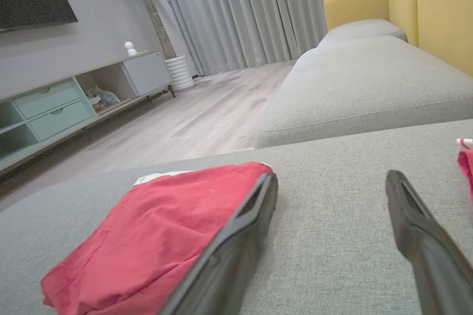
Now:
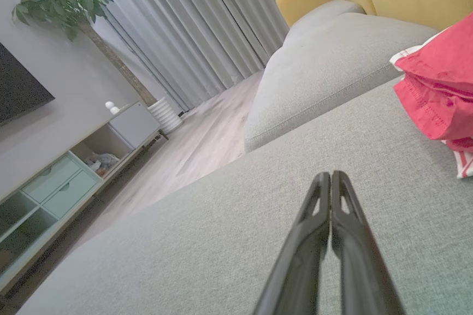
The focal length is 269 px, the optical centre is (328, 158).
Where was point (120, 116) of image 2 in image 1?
[135, 59]
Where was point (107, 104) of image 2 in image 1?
[126, 44]
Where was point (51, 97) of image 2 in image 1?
[74, 19]
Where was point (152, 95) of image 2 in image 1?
[173, 49]
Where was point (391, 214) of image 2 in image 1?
hidden
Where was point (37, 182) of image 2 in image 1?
[31, 97]
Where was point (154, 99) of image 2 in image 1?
[174, 53]
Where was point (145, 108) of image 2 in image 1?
[162, 59]
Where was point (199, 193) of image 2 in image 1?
hidden
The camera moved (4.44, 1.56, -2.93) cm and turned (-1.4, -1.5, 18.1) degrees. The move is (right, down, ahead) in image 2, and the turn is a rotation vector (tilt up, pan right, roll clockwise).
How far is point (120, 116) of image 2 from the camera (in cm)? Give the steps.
Match in image 1: (135, 59)
Lens distortion: small
With the camera's turn undone = (135, 59) rotated by (1.4, 1.5, -18.1) degrees = (122, 117)
Shift in x = 122 - 120 = 2 px, too small to triangulate
Depth by eye: about 243.3 cm
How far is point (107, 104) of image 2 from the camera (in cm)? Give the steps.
Match in image 1: (126, 44)
Lens distortion: too large to triangulate
Depth by eye: about 260.5 cm
